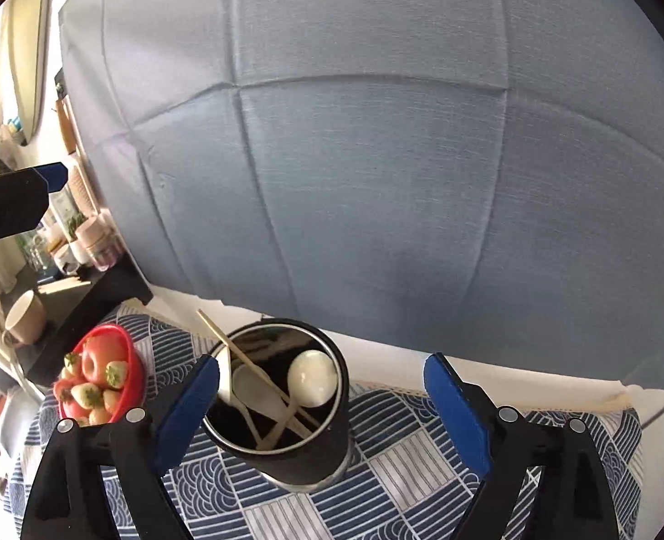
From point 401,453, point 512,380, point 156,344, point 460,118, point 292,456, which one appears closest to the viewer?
point 292,456

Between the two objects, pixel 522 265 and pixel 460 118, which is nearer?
pixel 460 118

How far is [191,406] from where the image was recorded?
77mm

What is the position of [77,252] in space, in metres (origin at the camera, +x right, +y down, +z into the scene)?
(-0.537, -0.044, 0.411)

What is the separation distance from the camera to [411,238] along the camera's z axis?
234 millimetres

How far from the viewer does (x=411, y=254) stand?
0.246m

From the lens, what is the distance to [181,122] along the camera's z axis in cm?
22.6

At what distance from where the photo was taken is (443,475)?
0.223m

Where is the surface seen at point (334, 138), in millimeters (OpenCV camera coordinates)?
(3, -101, 200)

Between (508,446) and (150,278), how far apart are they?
2.004ft

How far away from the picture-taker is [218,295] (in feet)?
1.384

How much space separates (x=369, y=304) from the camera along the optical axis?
0.311 meters

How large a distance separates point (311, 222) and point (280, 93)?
12.3 centimetres

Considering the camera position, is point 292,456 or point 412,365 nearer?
point 292,456

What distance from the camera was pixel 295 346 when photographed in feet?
0.677

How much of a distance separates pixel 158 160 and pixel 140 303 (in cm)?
34.1

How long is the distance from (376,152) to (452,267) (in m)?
0.121

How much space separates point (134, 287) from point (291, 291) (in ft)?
1.317

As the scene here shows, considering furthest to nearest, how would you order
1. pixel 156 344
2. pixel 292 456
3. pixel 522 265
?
pixel 156 344
pixel 522 265
pixel 292 456

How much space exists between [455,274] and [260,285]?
0.239m

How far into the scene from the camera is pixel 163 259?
41.6 cm

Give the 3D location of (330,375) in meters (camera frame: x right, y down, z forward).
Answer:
(-0.001, 0.073, 0.185)

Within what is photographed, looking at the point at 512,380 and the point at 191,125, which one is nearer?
the point at 191,125
